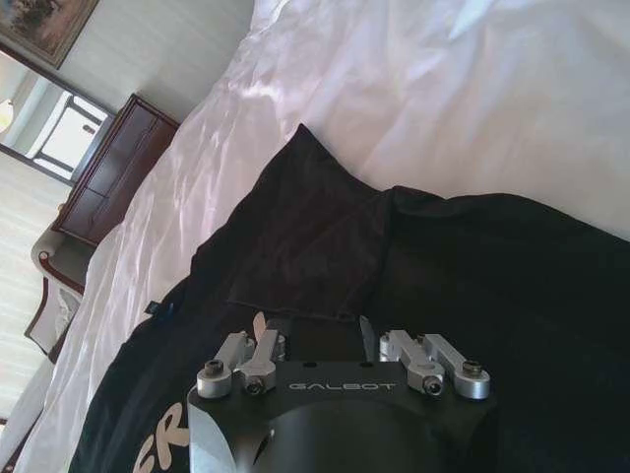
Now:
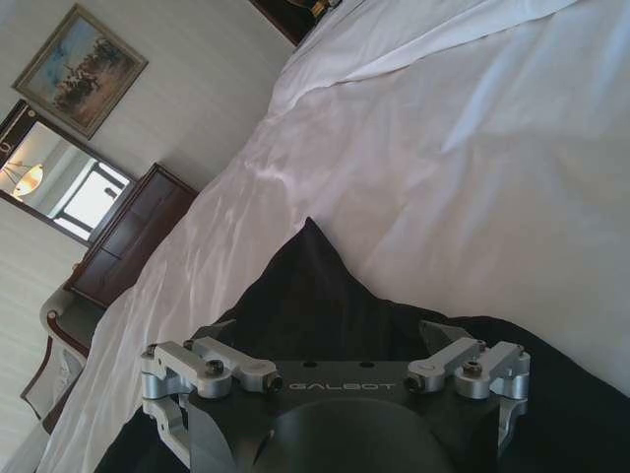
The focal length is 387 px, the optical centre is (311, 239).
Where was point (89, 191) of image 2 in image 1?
[65, 129]
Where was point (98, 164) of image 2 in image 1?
[72, 98]
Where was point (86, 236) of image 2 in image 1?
[68, 176]
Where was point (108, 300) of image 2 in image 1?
[98, 238]
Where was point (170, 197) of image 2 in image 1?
[152, 131]
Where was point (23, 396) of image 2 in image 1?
[27, 334]
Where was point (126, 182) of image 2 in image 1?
[104, 117]
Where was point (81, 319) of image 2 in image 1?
[73, 258]
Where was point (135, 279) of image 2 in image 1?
[123, 214]
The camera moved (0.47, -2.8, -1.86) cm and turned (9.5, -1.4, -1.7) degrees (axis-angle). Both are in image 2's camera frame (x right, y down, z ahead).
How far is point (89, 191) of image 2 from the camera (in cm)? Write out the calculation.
Match in image 1: (65, 129)
Lens distortion: small
Corrected for the turn = (65, 129) rotated by (-9.5, 1.4, 1.7) degrees = (88, 190)
Parallax in x = 88 - 89 = -1 px, too small to triangulate
Estimated depth ≈ 306.5 cm
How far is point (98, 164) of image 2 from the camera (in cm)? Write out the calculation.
Match in image 1: (72, 98)
Lens distortion: small
Corrected for the turn = (72, 98) rotated by (-9.5, 1.4, 1.7) degrees = (98, 162)
Parallax in y = 162 - 164 = -2 px, too small to triangulate
Estimated depth ≈ 304.7 cm
